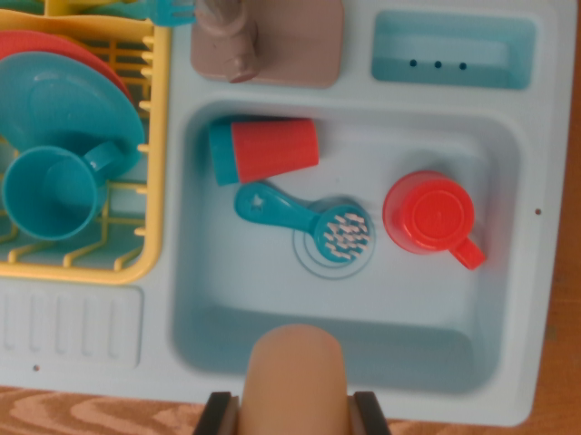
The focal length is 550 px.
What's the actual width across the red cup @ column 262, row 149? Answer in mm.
35
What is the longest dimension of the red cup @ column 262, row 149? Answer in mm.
55
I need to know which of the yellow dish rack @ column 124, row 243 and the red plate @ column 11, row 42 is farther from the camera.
yellow dish rack
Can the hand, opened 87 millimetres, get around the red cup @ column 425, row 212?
Yes
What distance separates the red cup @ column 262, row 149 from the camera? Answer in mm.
354
